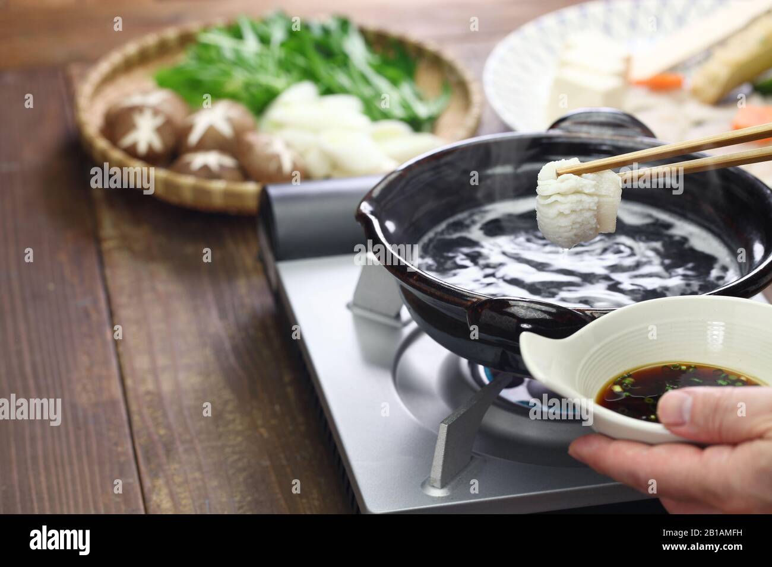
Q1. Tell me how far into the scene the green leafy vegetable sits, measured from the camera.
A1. 1.213 meters

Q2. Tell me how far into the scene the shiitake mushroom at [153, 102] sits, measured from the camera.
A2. 1.097 meters

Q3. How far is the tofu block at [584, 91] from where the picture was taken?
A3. 1.086 meters

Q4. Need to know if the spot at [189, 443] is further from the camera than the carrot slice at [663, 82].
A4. no

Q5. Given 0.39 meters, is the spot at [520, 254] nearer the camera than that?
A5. no

